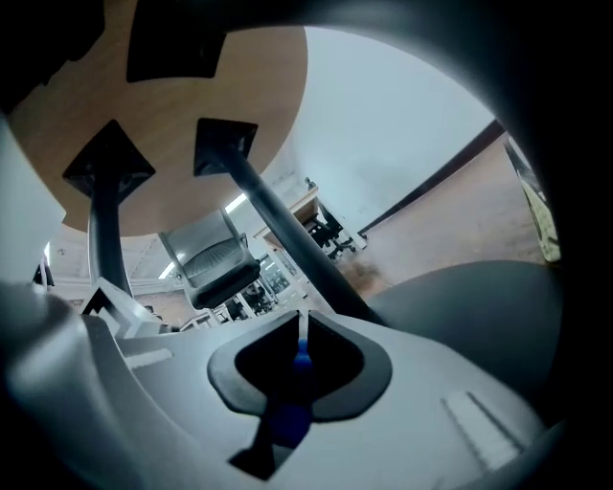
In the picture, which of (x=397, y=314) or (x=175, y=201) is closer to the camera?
(x=397, y=314)

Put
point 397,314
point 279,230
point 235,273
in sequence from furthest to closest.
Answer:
point 235,273 > point 279,230 > point 397,314

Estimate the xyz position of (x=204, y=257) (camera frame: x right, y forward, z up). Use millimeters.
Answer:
(-601, 802, -108)

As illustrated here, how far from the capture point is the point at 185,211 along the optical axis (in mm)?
547

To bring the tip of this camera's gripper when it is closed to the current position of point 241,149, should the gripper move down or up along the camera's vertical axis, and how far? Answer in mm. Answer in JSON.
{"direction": "up", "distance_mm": 398}

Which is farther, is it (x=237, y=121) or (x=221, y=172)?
(x=221, y=172)

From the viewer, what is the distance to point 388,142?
1.04m

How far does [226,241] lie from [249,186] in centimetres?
62.2

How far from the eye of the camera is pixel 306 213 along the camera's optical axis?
160.0 centimetres

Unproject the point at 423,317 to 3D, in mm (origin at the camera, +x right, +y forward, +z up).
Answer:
(210, 192, -133)

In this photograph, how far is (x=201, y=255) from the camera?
80.1 centimetres

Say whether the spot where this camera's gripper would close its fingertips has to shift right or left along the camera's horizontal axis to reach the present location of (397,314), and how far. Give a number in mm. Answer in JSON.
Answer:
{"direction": "right", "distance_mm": 205}

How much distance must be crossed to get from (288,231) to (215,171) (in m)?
0.41

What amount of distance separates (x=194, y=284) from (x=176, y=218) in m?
0.40

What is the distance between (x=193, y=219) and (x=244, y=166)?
1.409 ft

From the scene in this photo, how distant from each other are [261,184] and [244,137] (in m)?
0.23

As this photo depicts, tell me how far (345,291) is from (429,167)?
1305 mm

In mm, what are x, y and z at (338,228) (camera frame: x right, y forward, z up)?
(445, 1747, 150)

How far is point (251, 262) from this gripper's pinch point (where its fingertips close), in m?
0.79

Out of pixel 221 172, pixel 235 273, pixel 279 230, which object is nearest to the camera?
pixel 279 230

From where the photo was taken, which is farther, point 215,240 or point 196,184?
point 215,240

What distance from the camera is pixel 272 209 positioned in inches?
14.50

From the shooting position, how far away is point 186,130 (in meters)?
0.29

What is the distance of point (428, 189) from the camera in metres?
1.02

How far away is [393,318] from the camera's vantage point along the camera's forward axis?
0.25 metres

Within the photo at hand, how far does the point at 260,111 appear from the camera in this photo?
38.7 cm

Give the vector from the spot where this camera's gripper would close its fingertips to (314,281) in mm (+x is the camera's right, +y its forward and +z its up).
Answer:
(37, 237, -47)
